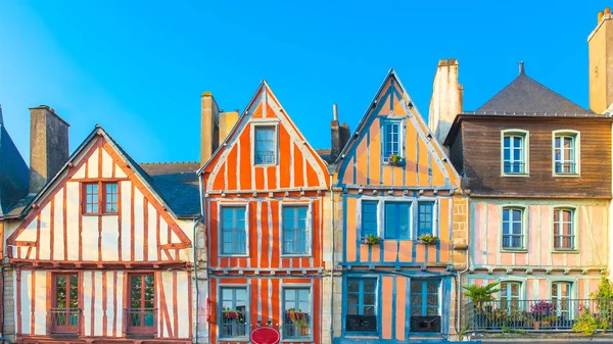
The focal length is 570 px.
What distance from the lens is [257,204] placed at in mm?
15703

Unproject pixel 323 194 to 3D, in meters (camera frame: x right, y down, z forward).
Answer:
(0.46, 0.61, 15.56)

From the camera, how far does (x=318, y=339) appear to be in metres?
15.3

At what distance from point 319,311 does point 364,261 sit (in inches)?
71.1

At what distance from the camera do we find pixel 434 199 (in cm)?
1545

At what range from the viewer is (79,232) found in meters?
15.9

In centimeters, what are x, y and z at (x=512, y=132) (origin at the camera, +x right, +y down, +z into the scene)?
(564, -109, 1565)

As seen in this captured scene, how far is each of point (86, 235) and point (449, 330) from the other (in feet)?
33.6

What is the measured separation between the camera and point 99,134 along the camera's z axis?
637 inches

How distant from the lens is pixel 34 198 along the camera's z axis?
16281 millimetres

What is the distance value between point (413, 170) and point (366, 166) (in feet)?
4.20

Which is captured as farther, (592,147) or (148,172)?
(148,172)

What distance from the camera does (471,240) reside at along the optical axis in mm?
15359

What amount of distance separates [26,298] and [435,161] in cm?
1192

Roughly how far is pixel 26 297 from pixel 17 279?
562 millimetres

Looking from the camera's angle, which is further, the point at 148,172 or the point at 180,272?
the point at 148,172

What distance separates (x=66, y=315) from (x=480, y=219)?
38.2 feet

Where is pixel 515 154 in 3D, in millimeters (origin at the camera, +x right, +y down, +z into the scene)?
(5752, -478, 15727)

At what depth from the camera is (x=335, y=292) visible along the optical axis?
15.3m

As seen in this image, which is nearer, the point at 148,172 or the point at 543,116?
the point at 543,116

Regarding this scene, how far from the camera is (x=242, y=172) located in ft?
52.0
